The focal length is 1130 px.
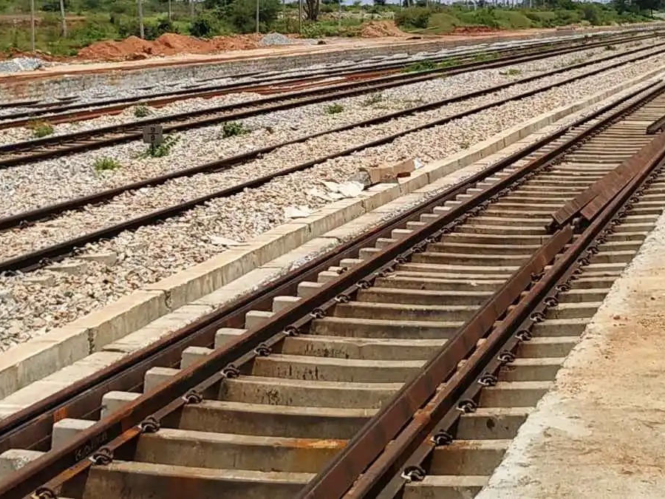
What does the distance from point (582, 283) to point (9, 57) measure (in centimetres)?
4518

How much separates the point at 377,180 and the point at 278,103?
38.5 feet

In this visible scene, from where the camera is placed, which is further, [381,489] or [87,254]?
[87,254]

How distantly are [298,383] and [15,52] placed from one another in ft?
161

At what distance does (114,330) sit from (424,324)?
2.18m

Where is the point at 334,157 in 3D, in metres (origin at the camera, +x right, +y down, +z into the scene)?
(0.03, -1.33, 16.41)

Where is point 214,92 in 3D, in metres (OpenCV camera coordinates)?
(-3.05, -4.07, 29.37)

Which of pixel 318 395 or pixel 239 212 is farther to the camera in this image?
pixel 239 212

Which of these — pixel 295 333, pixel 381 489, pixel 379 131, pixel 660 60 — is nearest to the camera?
pixel 381 489

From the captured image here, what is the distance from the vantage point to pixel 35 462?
16.8 feet

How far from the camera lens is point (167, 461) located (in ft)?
18.2

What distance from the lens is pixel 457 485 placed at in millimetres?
4853

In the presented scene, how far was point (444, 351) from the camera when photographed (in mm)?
6325

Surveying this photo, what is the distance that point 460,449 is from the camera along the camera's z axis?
205 inches

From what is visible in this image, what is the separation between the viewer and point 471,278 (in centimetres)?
886

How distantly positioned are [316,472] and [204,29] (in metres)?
70.6

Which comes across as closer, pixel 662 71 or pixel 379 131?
pixel 379 131

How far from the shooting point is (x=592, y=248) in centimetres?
949

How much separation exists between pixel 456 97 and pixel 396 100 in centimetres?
141

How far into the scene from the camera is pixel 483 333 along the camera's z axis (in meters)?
6.99

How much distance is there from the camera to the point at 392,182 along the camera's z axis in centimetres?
1421

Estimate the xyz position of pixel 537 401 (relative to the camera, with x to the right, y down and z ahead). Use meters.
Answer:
(1.07, 0.79, 5.88)

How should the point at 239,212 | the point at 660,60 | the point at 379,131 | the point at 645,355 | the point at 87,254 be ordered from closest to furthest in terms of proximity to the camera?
the point at 645,355 < the point at 87,254 < the point at 239,212 < the point at 379,131 < the point at 660,60
